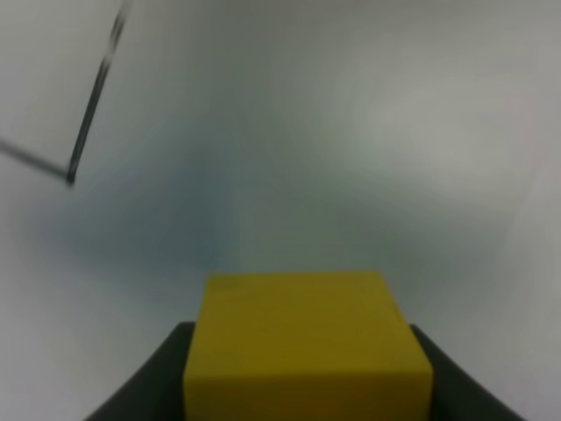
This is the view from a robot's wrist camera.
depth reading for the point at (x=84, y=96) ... 18 cm
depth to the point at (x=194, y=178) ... 18 cm
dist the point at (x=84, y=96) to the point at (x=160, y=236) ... 5 cm
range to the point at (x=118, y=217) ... 19 cm
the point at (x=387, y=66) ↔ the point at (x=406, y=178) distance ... 4 cm
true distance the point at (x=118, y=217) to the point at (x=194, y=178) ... 3 cm
